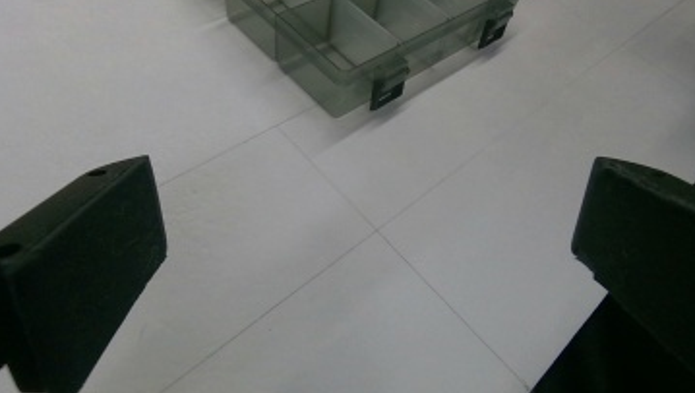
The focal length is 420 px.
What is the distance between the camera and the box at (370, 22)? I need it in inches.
10.6in

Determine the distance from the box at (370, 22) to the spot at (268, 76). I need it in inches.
3.0in

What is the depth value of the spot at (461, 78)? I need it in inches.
12.4in

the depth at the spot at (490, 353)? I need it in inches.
8.0in

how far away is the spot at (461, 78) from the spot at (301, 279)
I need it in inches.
7.8in

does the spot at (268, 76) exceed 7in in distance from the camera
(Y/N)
Y

